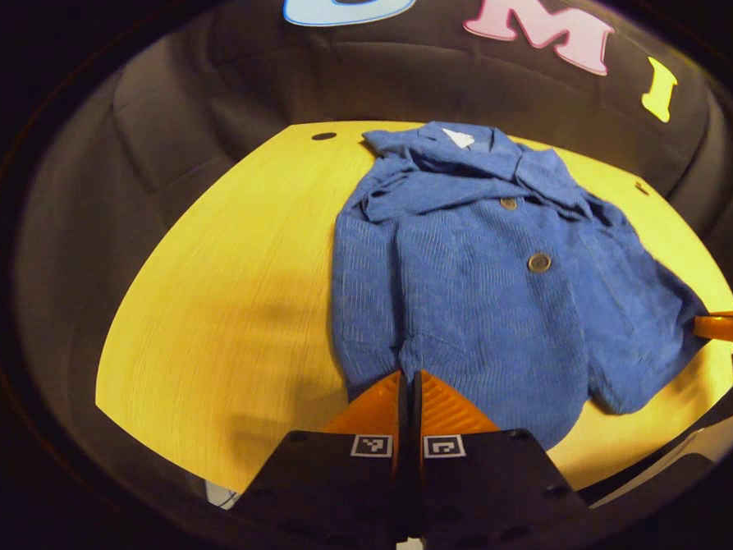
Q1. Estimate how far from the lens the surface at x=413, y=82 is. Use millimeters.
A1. Roughly 441 millimeters

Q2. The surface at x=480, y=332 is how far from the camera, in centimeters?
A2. Roughly 17.8 centimeters

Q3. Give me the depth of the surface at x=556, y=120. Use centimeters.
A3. Roughly 41.8 centimeters

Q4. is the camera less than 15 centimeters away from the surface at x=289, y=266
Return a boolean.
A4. False

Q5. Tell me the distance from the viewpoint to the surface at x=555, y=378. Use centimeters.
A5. Roughly 13.8 centimeters

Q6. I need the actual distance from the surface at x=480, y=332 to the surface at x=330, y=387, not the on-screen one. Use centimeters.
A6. Roughly 11.9 centimeters

